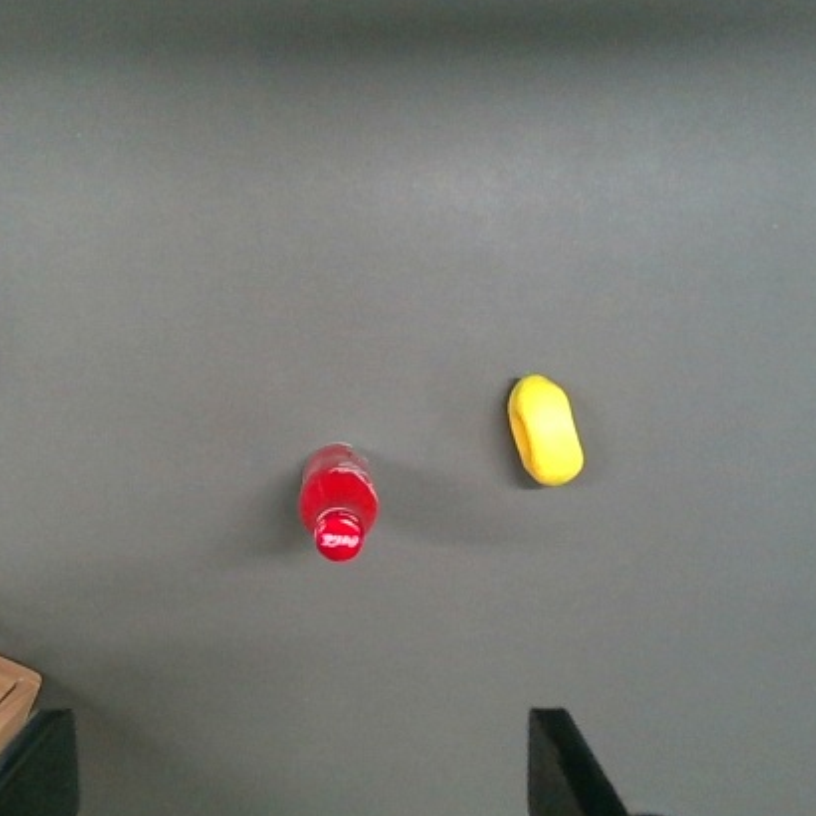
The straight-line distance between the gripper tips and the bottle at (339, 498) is 34 centimeters.
